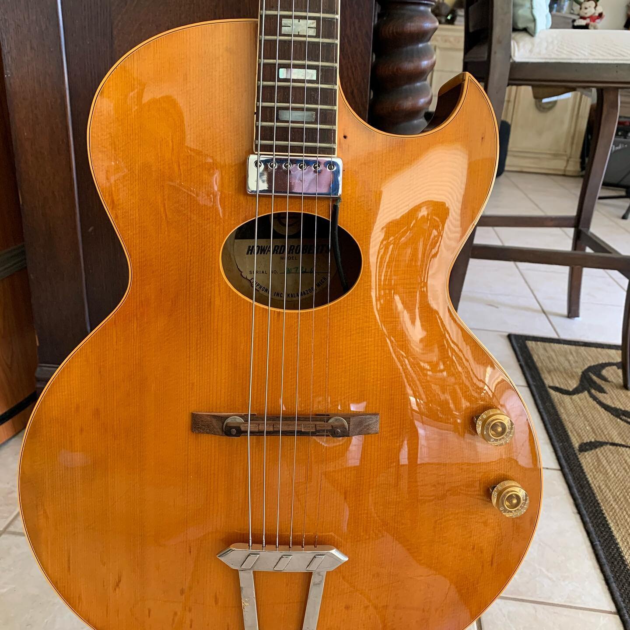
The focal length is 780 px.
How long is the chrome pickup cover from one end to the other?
About 0.068 m.

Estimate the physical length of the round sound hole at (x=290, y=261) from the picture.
About 0.117 m.

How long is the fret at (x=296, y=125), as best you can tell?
About 0.059 m.

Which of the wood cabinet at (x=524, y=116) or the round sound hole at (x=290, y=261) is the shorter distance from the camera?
The round sound hole.

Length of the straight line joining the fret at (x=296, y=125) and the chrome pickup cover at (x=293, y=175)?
About 0.036 m.

